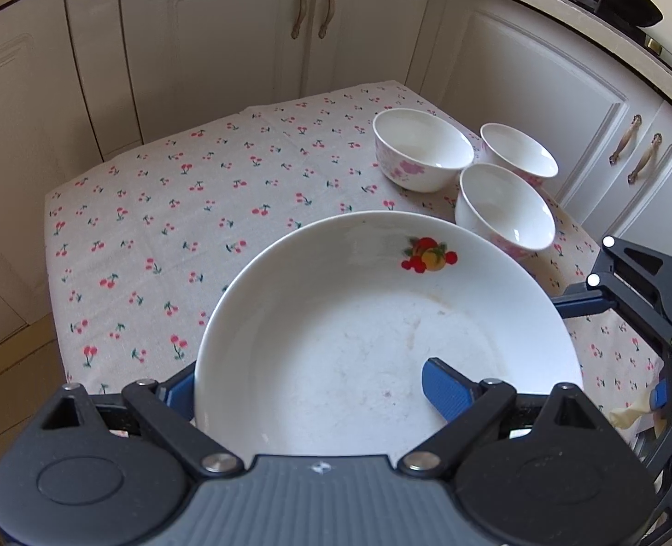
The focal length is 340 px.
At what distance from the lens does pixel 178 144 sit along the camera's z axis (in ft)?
1.132

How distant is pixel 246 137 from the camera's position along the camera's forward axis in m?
0.367

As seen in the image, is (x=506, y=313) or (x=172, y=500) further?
(x=506, y=313)

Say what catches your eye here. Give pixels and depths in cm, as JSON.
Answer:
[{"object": "cherry-print tablecloth", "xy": [178, 229], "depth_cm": 27.7}]

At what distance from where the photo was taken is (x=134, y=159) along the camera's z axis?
32.1cm

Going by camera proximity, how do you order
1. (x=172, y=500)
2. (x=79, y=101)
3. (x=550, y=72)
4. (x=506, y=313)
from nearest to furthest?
1. (x=172, y=500)
2. (x=506, y=313)
3. (x=79, y=101)
4. (x=550, y=72)

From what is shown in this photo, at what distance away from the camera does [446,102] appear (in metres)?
0.837

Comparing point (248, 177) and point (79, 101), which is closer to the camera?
point (248, 177)

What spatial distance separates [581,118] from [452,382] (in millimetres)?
777

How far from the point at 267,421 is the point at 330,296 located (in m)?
0.066

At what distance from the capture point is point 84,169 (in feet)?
1.609

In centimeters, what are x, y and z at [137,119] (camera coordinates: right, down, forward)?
(-35.8, -28.4, 50.4)

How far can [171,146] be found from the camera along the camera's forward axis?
1.121 ft

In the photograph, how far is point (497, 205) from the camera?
0.331 meters

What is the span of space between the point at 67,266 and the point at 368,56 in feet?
2.645

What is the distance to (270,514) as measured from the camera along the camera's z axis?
0.046 m

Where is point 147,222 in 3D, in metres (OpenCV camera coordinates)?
(-0.171, -0.047, 0.276)

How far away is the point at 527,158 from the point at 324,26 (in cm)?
50.2
